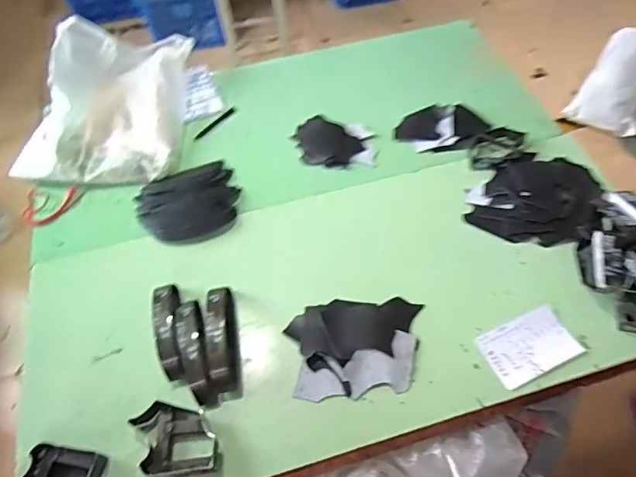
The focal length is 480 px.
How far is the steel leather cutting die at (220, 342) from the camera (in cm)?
81.5
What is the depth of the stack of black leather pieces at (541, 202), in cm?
99.1
